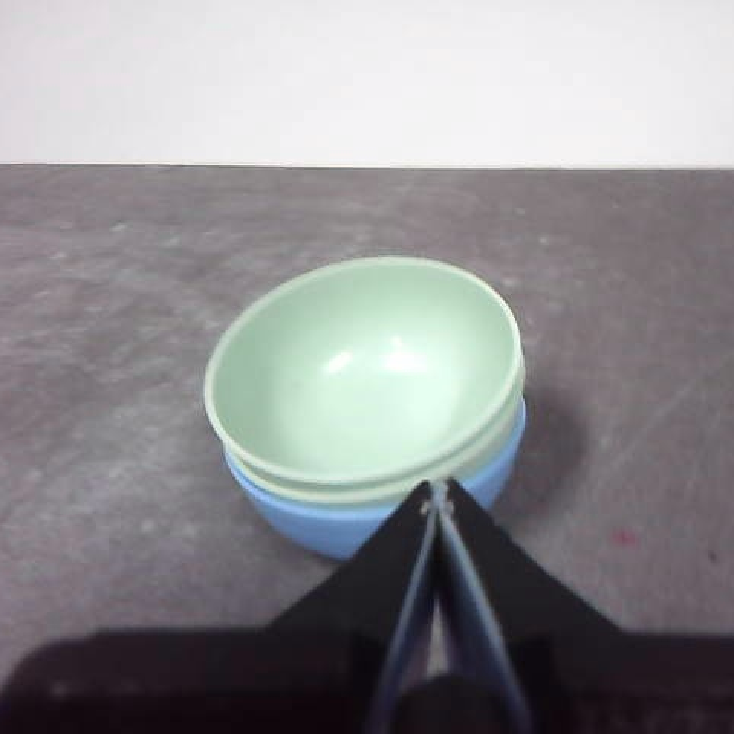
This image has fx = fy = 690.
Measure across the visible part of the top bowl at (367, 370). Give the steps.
Actual size ~ 13.0 cm
Edge pixels: (209, 412), (517, 333)
Apparent size = sqrt((517 - 209)**2 + (412 - 333)**2) = 318 px
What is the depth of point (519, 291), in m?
0.515
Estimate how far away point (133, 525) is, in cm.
34.2
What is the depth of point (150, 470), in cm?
37.6
